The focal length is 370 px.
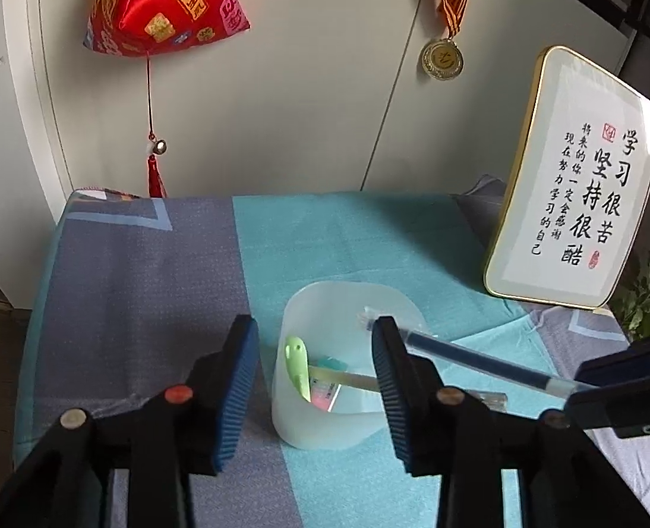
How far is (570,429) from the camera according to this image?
0.063 metres

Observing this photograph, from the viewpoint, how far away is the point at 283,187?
24.17 inches

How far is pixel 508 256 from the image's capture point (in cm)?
30.8

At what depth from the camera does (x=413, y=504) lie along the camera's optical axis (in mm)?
197

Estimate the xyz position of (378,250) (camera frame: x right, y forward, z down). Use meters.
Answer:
(0.050, 0.336, -0.012)

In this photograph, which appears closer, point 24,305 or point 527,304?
point 527,304

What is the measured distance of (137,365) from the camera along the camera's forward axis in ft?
0.717

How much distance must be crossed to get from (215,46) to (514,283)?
45.1 cm

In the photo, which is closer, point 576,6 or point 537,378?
point 537,378

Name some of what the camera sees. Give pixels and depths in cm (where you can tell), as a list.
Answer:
- patterned cloth (174,263): 28.1 cm
- translucent cup (353,364)
- framed calligraphy (578,191): 28.2 cm

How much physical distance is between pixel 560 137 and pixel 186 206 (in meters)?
0.353

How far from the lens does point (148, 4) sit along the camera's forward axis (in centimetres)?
21.8

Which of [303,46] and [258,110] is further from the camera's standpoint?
[258,110]

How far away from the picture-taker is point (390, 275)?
12.58 inches

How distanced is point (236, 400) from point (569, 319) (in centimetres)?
36.9

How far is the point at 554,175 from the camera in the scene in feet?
0.909

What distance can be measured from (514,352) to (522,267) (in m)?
0.083

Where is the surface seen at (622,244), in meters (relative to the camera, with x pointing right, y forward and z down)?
(0.333, 0.307, -0.014)
